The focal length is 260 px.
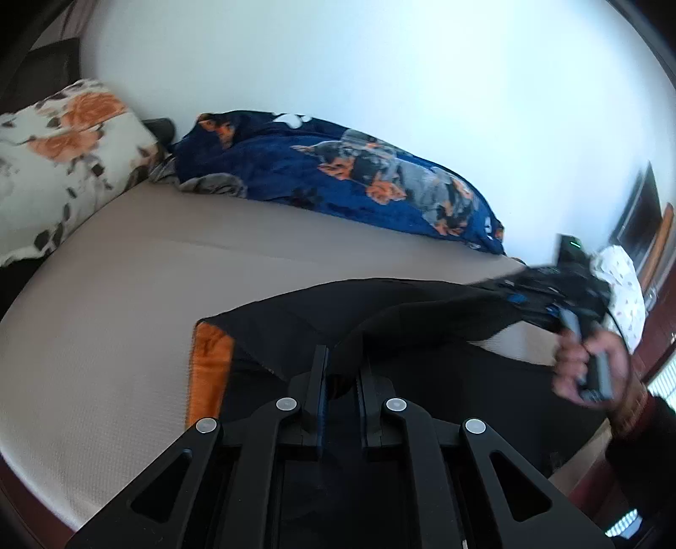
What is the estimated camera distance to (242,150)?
0.412 meters

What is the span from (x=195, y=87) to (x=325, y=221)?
1.548 ft

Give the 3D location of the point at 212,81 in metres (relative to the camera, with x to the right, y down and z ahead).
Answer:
(-0.288, -0.478, 0.409)

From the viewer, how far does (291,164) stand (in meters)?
0.435

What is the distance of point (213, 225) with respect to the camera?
35.5cm

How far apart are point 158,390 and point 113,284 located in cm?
14.6

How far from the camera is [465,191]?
1.770 ft

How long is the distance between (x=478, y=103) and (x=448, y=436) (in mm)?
780

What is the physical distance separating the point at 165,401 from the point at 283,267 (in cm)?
21.7

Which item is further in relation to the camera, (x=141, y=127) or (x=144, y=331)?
(x=141, y=127)

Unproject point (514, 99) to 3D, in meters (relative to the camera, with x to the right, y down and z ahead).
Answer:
(0.520, -0.557, 0.479)

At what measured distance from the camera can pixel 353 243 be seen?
43.8 centimetres

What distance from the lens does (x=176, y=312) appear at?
224 millimetres

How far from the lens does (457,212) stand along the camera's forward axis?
1.761 ft

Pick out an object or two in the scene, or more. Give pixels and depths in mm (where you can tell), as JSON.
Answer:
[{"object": "beige bed", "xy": [127, 296], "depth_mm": 211}, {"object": "floral pillow", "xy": [64, 161]}]

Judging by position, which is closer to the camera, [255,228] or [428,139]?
[255,228]

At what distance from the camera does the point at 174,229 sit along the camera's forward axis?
0.318 m

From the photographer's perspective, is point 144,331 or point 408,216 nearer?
point 144,331
